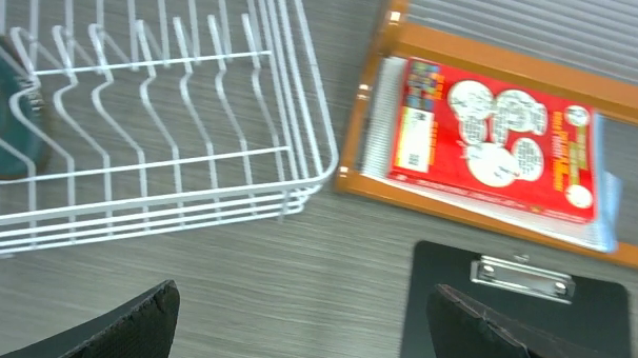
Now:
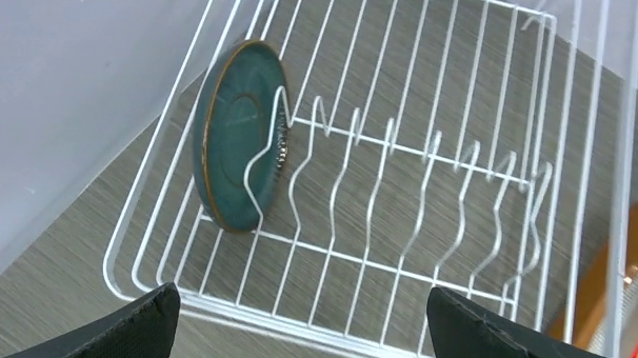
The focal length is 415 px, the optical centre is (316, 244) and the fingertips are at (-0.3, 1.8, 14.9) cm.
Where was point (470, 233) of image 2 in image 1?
[240, 114]
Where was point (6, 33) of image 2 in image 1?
out of view
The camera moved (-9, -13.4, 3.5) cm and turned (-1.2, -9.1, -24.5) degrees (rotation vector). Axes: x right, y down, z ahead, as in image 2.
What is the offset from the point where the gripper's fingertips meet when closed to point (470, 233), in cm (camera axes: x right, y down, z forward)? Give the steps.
In image 1: (240, 114)
Lens distortion: small
With the camera's turn undone = (240, 114) rotated by (1.2, 9.1, 24.5) degrees = (367, 99)
Disparity in y = 99 − 233 = -134 px
Pixels from centre = 99 − 244 = -145 px
Depth = (focal length × move down − pixels from centre × move ahead) / disparity = (415 × (-13.4) − (-145) × 3.5) / (-134) = (-5561 − (-507.5)) / (-134) = -5053.5 / (-134) = 37.7 cm
Right of the camera = (x − centre x) × depth / focal length = (470 − 316) × 37.7 / 415 = 14.0 cm
Down from the camera = (y − centre y) × depth / focal length = (233 − 244) × 37.7 / 415 = -1.0 cm
Offset = (right, down, depth) − fingertips = (14.0, -1.0, 37.7) − (-0.3, 1.8, 14.9) = (14.3, -2.8, 22.8) cm
Would closing now pinch that exact spot? no
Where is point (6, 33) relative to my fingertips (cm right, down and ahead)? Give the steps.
In image 1: out of view, so can't triangulate
Estimated depth ≈ 24.5 cm
Right of the camera ≈ -18.6 cm
Down from the camera ≈ -12.6 cm
Offset = (right, down, depth) − fingertips = (-18.6, -12.6, 24.5) − (-0.3, 1.8, 14.9) = (-18.3, -14.4, 9.6) cm
Would closing now pinch that exact spot? no
